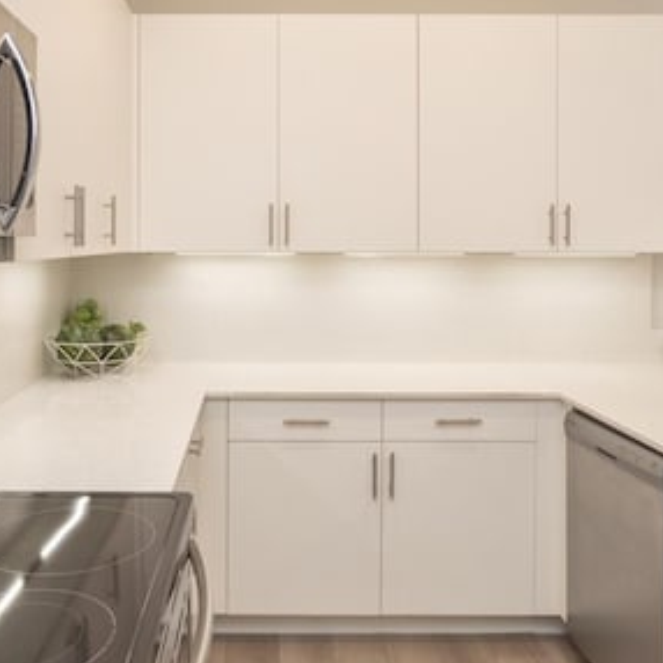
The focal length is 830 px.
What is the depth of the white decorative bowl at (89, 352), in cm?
285.4
